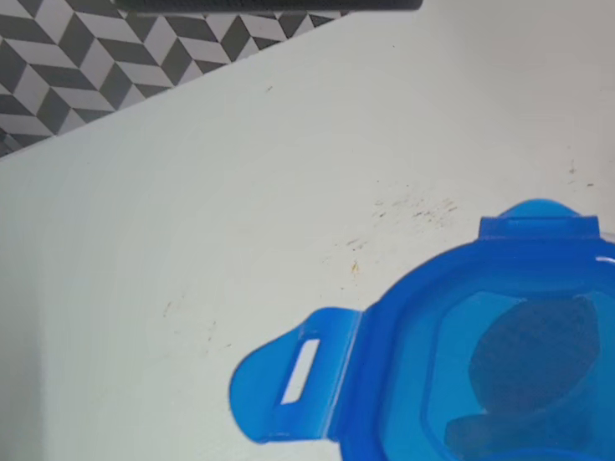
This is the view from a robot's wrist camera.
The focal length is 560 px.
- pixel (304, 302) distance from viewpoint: 13.2 inches
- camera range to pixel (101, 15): 19.2 inches
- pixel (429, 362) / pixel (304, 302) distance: 8.6 inches
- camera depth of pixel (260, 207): 15.4 inches
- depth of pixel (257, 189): 15.7 inches
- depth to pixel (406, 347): 4.8 inches
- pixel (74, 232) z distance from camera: 17.1 inches
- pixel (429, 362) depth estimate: 4.7 inches
